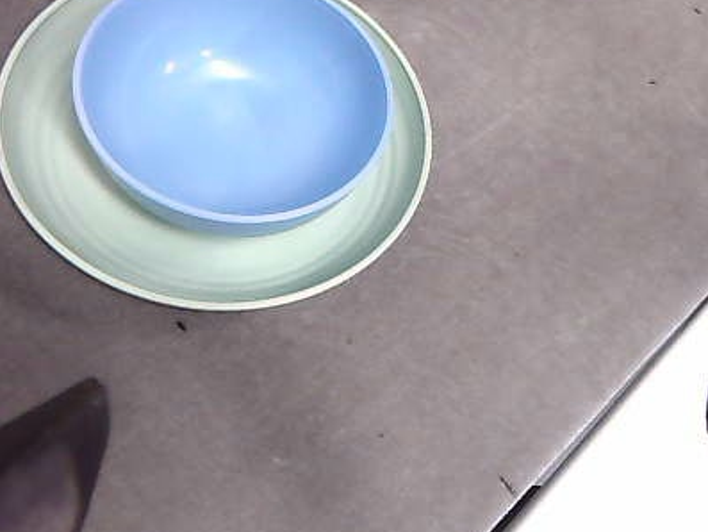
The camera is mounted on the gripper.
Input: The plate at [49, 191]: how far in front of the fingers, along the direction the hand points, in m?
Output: Roughly 0.232 m
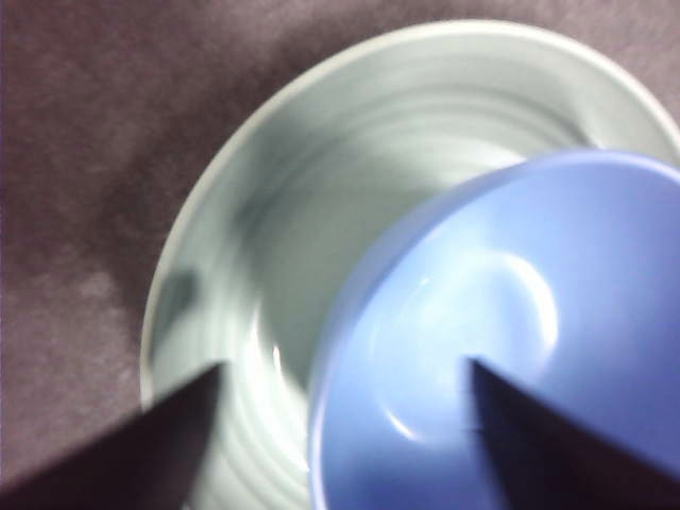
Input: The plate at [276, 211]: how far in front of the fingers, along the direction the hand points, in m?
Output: Roughly 0.041 m
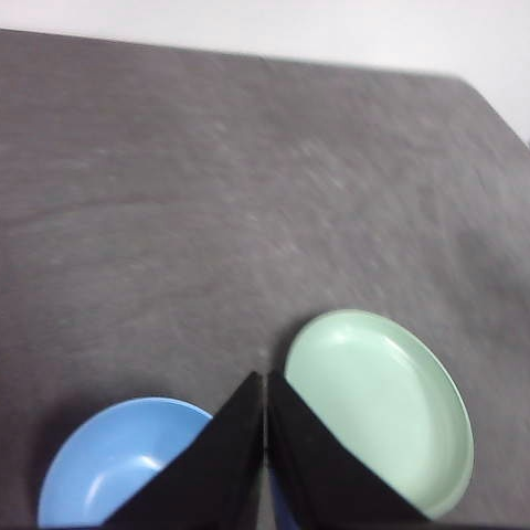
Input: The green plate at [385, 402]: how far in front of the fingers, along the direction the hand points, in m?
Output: Roughly 0.316 m
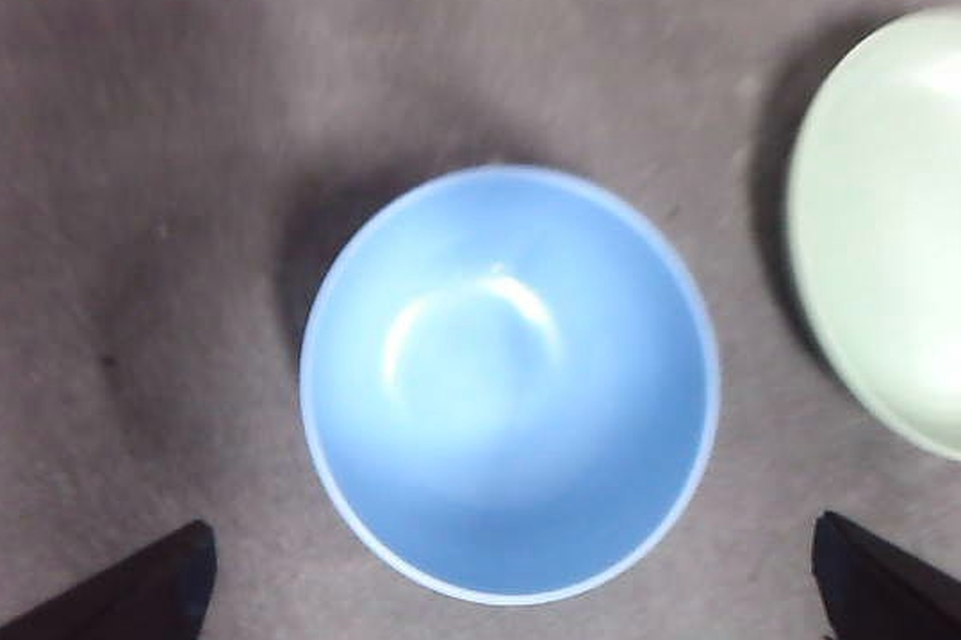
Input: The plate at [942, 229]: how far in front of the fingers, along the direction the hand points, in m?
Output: Roughly 0.265 m
